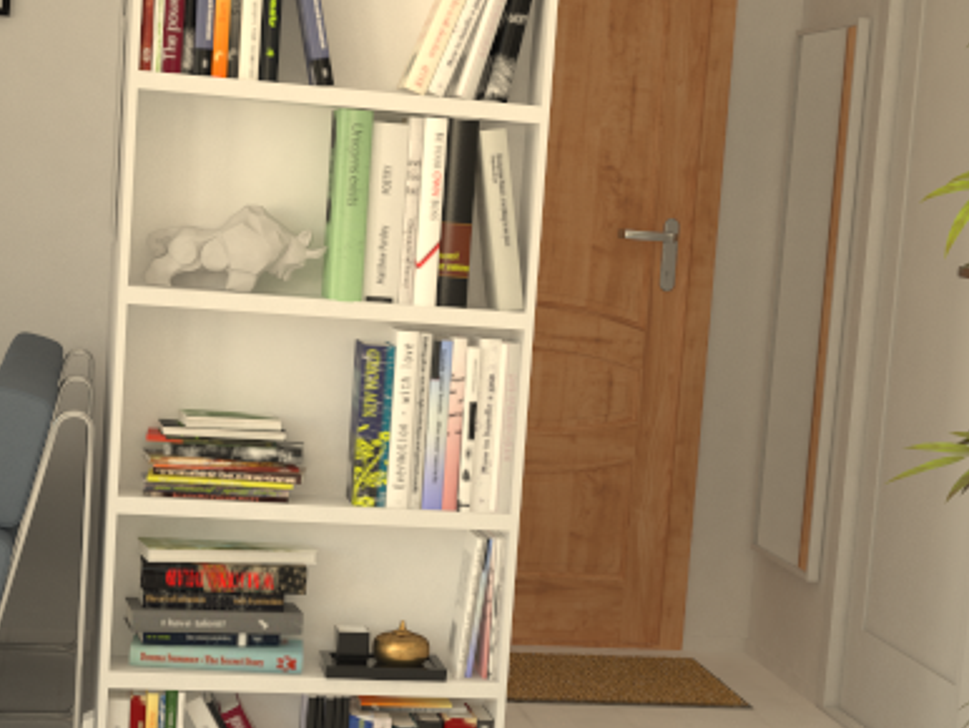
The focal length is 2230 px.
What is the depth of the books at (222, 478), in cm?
391.2
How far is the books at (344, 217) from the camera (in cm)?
389.8
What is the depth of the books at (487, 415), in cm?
399.3
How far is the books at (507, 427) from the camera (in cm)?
403.1
